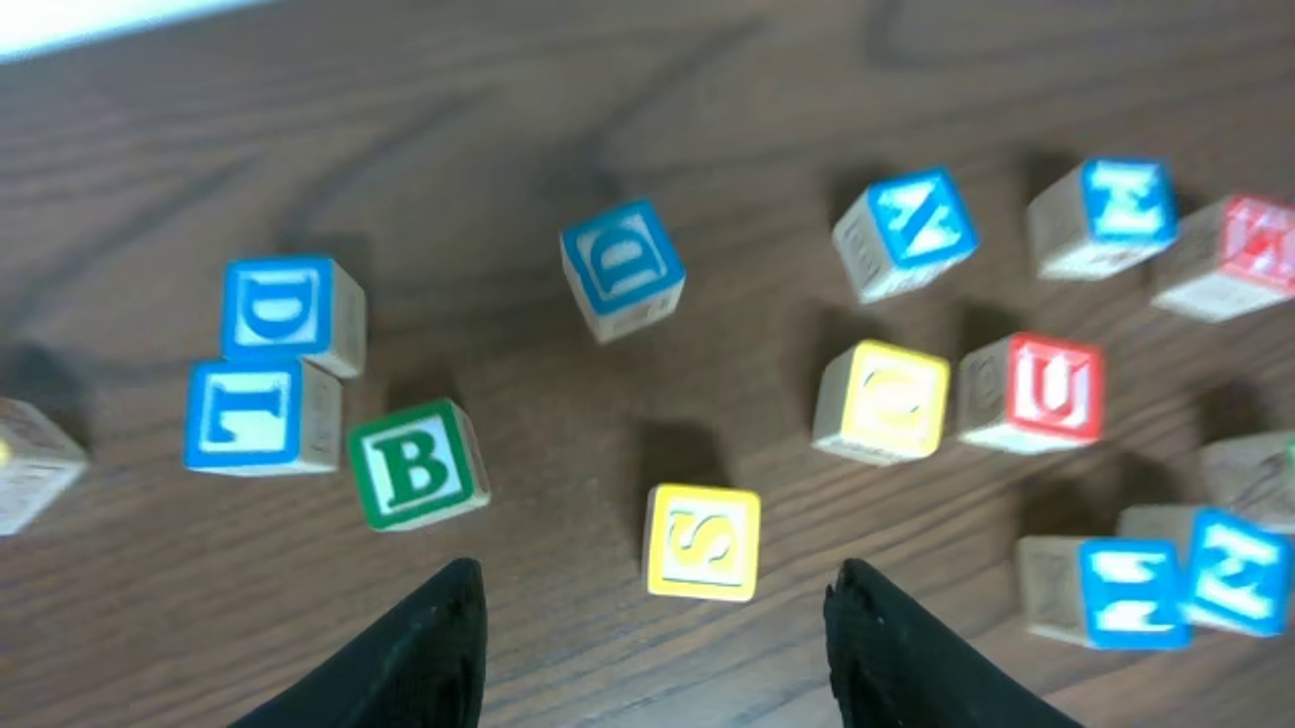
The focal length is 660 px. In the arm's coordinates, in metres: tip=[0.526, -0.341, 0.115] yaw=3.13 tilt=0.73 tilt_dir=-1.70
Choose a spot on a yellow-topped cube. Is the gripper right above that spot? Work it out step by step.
Yellow-topped cube: pixel (703, 518)
Where the gripper would land: (610, 566)
Error right in the picture ≈ 0.025 m
Error up in the picture ≈ 0.014 m
Picture right, in the arm's axes = (cos(yaw), sin(yaw)) = (cos(3.13), sin(3.13)) = (-1.000, 0.012)
Picture up, in the arm's axes = (-sin(yaw), cos(yaw)) = (-0.012, -1.000)
Move = error right * picture right + error up * picture up = 0.025 * (-1.000, 0.012) + 0.014 * (-0.012, -1.000) = (-0.025, -0.014) m
New position = tip + move = (0.526, -0.341) + (-0.025, -0.014) = (0.501, -0.355) m
Length of the move = sqrt((-0.025)^2 + (-0.014)^2) = 0.029 m
Lined up (within 0.02 m)? 0.029 >= 0.02, so no
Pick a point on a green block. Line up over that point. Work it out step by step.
Green block: pixel (415, 462)
Where the gripper would land: (610, 566)
Error right in the picture ≈ -0.055 m
Error up in the picture ≈ 0.029 m
Picture right, in the arm's axes = (cos(yaw), sin(yaw)) = (cos(3.13), sin(3.13)) = (-1.000, 0.012)
Picture up, in the arm's axes = (-sin(yaw), cos(yaw)) = (-0.012, -1.000)
Move = error right * picture right + error up * picture up = -0.055 * (-1.000, 0.012) + 0.029 * (-0.012, -1.000) = (0.055, -0.030) m
New position = tip + move = (0.526, -0.341) + (0.055, -0.030) = (0.581, -0.371) m
Length of the move = sqrt(0.055^2 + (-0.030)^2) = 0.063 m
Lined up before the move (within 0.02 m)? 0.063 >= 0.02, so no
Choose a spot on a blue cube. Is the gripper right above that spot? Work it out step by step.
Blue cube: pixel (622, 265)
Where the gripper would land: (610, 566)
Error right in the picture ≈ 0.000 m
Error up in the picture ≈ 0.089 m
Picture right, in the arm's axes = (cos(yaw), sin(yaw)) = (cos(3.13), sin(3.13)) = (-1.000, 0.012)
Picture up, in the arm's axes = (-sin(yaw), cos(yaw)) = (-0.012, -1.000)
Move = error right * picture right + error up * picture up = 0.000 * (-1.000, 0.012) + 0.089 * (-0.012, -1.000) = (-0.001, -0.089) m
New position = tip + move = (0.526, -0.341) + (-0.001, -0.089) = (0.525, -0.430) m
Length of the move = sqrt((-0.001)^2 + (-0.089)^2) = 0.089 m
Lined up (within 0.02 m)? 0.089 >= 0.02, so no
